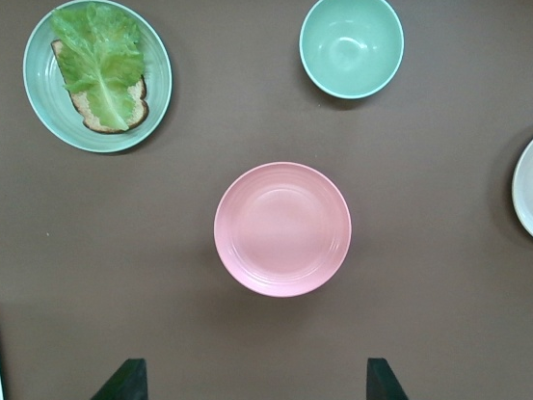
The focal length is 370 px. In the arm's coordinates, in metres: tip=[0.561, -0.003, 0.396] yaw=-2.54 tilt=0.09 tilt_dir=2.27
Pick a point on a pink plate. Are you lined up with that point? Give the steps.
Pink plate: at (281, 222)
Going straight down, the gripper lands at: (272, 219)
Error right in the image: about 0.014 m
Error up in the image: about -0.005 m
Image right, in the arm's axes = (cos(yaw), sin(yaw)) = (cos(-2.54), sin(-2.54)) = (-0.824, -0.566)
Image up, in the arm's axes = (-sin(yaw), cos(yaw)) = (0.566, -0.824)
Move = error right * image right + error up * image up = 0.014 * (-0.824, -0.566) + (-0.005) * (0.566, -0.824) = (-0.014, -0.004) m
Goal = tip + move = (0.561, -0.003) + (-0.014, -0.004) = (0.547, -0.007) m
Length of the move = sqrt((-0.014)^2 + (-0.004)^2) = 0.015 m
Lined up (within 0.02 m)? 0.015 < 0.02, so yes
